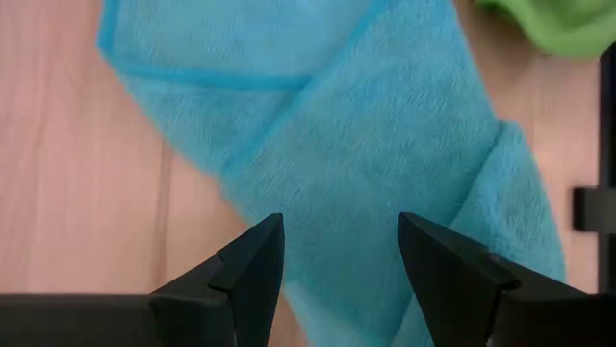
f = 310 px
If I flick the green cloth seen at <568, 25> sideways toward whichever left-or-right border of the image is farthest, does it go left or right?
left
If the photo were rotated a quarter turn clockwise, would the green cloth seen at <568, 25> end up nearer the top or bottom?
bottom
